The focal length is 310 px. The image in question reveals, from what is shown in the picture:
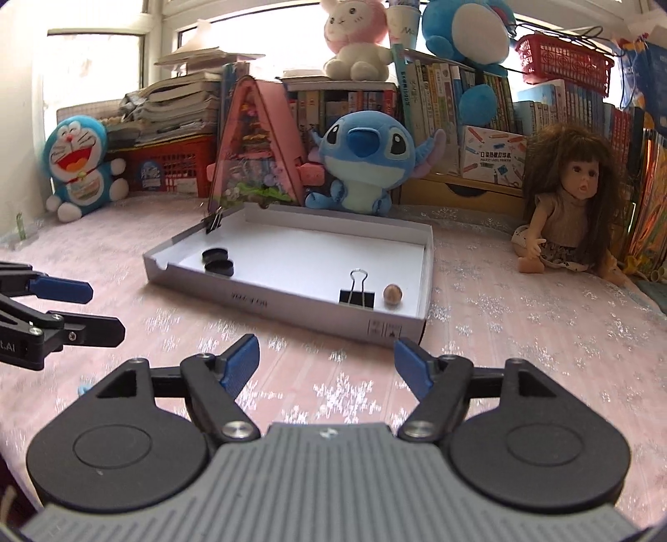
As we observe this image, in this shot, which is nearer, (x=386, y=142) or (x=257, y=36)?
(x=386, y=142)

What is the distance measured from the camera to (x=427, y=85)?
1.631 feet

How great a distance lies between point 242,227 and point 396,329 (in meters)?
0.325

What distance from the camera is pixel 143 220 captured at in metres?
0.498

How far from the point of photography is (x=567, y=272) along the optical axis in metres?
0.367

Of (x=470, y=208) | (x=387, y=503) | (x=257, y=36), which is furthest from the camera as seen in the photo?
(x=257, y=36)

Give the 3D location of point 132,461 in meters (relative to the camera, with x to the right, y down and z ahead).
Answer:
(-0.036, 0.036, 0.040)

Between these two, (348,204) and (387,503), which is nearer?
(387,503)

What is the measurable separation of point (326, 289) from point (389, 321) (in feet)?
0.344

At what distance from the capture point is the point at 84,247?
39.5 cm

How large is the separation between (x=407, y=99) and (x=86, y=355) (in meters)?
0.606

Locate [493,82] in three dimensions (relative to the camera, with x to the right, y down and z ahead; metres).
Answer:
(0.299, -0.338, 0.441)

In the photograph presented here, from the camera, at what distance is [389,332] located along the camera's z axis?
0.238m

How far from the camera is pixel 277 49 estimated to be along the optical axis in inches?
25.60

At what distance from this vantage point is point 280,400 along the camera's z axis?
196 millimetres

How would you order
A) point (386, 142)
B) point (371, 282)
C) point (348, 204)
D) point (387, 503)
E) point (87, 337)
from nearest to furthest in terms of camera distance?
point (387, 503), point (87, 337), point (371, 282), point (386, 142), point (348, 204)

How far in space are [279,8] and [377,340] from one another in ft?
2.754

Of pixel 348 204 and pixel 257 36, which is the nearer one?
pixel 348 204

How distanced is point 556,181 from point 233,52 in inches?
25.84

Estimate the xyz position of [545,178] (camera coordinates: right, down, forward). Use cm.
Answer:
(31.9, -12.9, 36.8)

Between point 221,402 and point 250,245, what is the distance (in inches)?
14.21

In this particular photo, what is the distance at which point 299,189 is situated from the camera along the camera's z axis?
485 millimetres

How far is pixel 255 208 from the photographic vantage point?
19.20 inches
